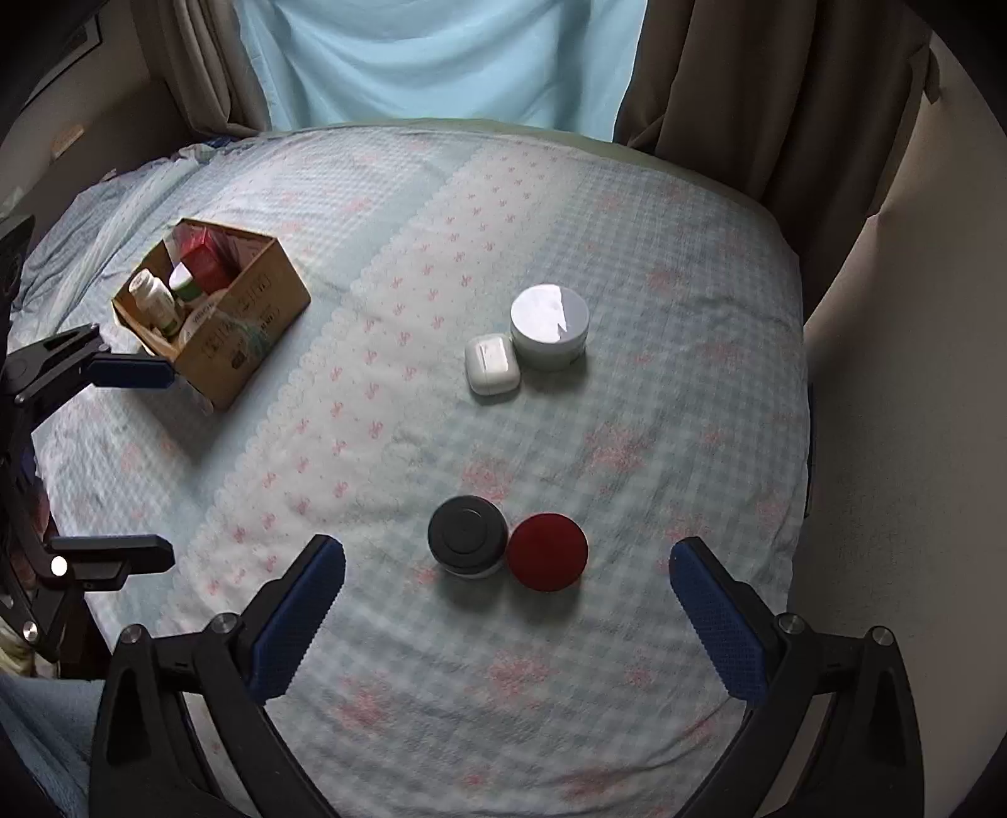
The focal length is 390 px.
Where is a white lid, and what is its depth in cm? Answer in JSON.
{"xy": [551, 319], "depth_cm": 31.2}
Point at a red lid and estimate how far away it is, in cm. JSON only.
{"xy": [547, 549], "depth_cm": 24.0}
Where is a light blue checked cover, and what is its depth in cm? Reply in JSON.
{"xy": [438, 694], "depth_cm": 22.6}
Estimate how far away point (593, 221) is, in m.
0.422
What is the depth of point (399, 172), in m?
0.498
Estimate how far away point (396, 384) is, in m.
0.340
